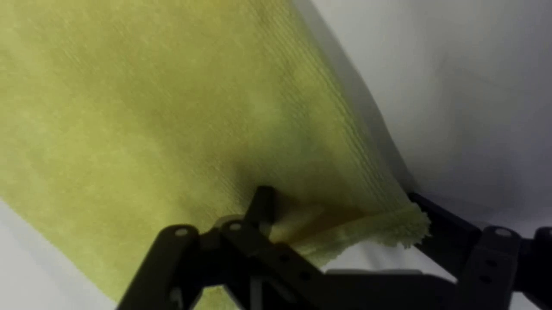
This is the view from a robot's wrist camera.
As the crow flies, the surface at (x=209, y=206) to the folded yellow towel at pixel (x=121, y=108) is 0.061m.
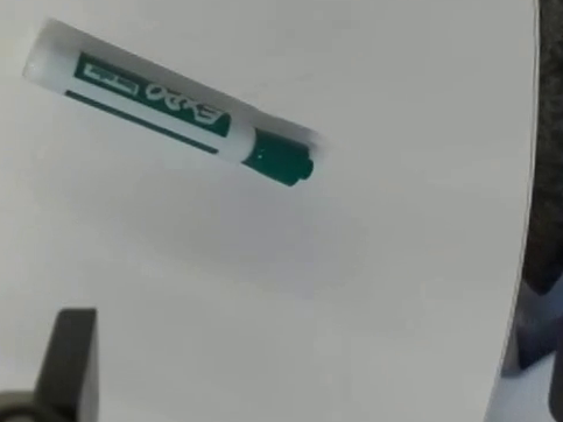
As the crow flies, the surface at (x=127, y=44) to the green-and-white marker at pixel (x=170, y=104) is 0.029m.
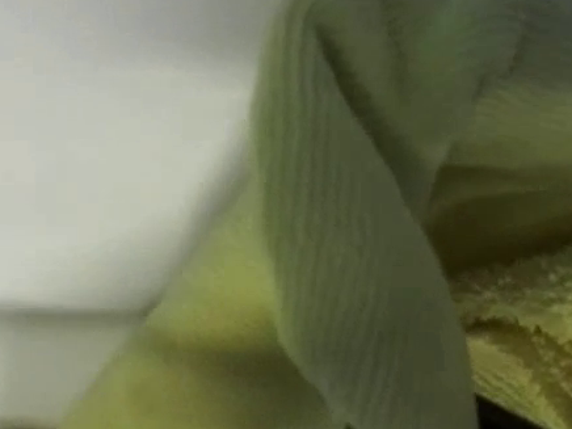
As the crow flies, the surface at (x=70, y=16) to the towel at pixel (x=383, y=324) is 0.090m.
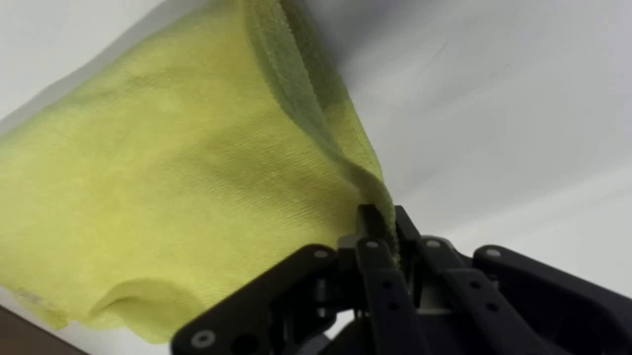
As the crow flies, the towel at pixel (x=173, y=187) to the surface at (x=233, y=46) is 0.100m.
